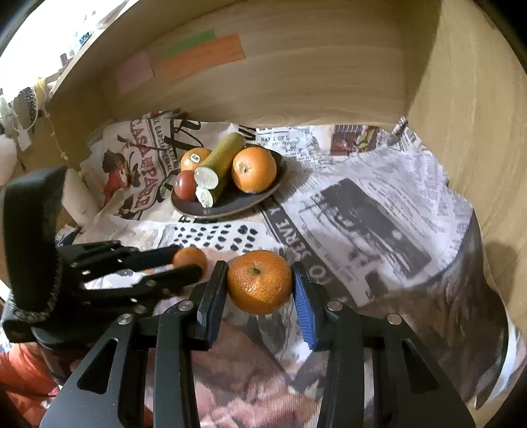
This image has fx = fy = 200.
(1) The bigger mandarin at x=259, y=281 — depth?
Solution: 9.7 centimetres
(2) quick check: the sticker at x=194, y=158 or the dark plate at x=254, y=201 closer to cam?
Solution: the dark plate
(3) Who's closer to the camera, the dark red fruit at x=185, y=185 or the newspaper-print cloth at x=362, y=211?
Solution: the newspaper-print cloth
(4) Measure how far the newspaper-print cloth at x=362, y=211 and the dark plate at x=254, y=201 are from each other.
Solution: 14.0 centimetres
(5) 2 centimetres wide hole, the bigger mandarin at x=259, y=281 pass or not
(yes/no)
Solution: no
